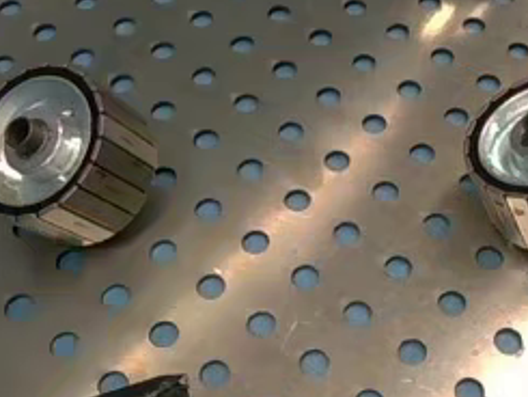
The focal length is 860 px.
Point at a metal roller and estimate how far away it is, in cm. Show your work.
Pixel: (65, 160)
Edge pixels: (19, 227), (102, 95)
Size in pixels = √((102 − 19)² + (227 − 95)²) = 156 px
Real size ≈ 4.0 cm
Depth = focal length × real size / size in pixels = 860 × 4.0 / 156 = 22.1 cm
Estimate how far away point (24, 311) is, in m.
0.23
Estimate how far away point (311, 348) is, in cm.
21.7
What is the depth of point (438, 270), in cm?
22.9
